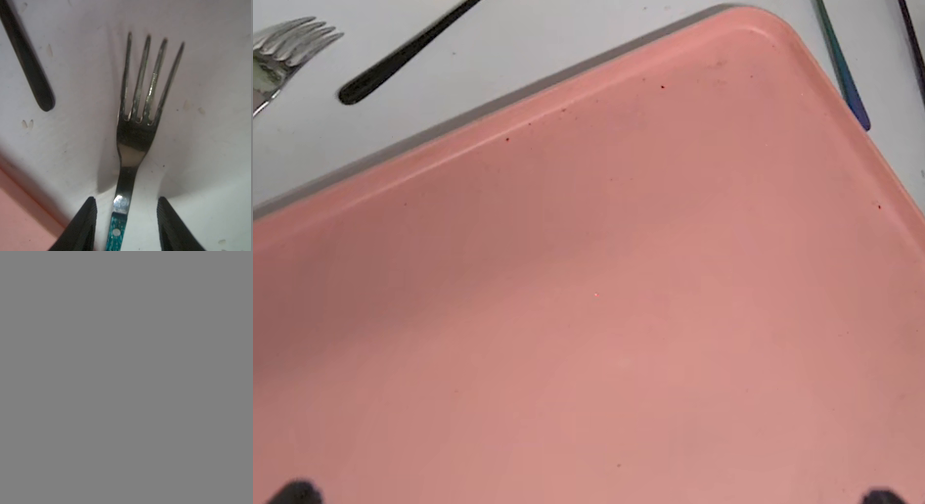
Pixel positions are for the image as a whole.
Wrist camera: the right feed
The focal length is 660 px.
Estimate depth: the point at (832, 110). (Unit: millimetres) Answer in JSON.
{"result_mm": 390}

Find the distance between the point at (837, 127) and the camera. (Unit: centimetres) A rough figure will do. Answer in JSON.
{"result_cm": 39}

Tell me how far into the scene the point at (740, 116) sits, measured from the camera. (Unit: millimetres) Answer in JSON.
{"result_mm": 378}

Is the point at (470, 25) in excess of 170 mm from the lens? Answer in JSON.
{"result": true}

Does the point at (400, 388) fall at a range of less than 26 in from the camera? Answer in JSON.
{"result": true}

